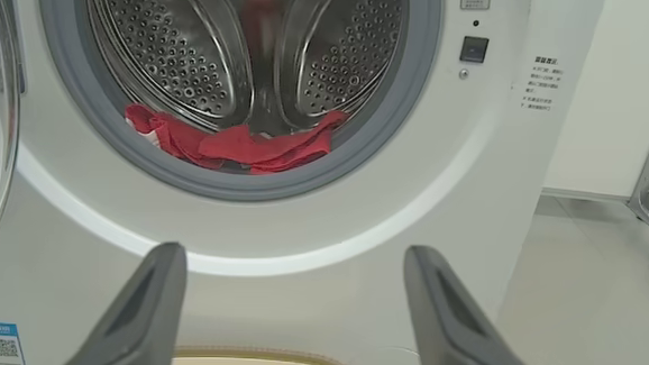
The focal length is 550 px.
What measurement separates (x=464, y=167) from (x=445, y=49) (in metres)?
0.10

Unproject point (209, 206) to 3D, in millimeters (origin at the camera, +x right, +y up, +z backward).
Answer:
(-106, -23, -509)

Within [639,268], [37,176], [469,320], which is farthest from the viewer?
[639,268]

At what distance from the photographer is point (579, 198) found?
50.39 inches

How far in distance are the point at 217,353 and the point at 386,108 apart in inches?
11.20

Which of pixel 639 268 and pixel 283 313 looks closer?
pixel 283 313

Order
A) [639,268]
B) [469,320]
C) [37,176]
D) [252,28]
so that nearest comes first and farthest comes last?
[469,320], [37,176], [252,28], [639,268]

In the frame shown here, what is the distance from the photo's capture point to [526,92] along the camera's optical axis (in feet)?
1.49

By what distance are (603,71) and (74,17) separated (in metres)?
0.98

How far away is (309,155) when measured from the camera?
1.633 feet

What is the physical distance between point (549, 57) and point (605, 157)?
838mm

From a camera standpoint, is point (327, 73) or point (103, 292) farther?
point (327, 73)

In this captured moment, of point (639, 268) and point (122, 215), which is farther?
point (639, 268)

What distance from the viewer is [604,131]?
1.14m

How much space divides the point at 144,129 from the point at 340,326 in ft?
0.89

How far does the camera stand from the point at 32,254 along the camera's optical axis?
49.4 cm

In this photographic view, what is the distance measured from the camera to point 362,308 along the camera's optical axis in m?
0.55

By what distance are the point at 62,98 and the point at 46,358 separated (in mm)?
282

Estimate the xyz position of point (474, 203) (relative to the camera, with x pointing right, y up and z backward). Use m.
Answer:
(0.134, -0.020, -0.503)

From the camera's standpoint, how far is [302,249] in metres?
0.53

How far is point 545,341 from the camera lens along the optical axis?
0.84 metres

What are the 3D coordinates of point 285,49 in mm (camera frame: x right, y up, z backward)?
(-54, 182, -763)

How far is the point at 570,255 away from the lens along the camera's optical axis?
1067 millimetres
